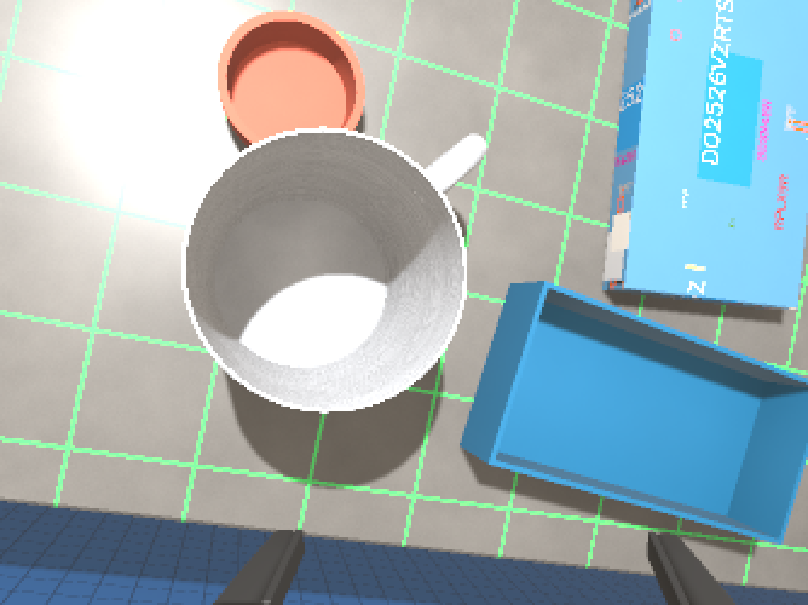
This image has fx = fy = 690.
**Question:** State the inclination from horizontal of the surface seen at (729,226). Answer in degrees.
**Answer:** 0

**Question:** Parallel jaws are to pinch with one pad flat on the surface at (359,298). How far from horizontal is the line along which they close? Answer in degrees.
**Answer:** 90

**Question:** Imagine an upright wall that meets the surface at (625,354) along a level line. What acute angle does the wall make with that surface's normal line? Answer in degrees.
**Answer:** 0

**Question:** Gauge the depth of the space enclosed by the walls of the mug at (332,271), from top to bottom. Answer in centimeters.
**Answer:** 11

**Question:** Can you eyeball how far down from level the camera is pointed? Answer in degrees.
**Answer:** 77

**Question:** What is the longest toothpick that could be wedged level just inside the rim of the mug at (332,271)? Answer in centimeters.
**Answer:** 8

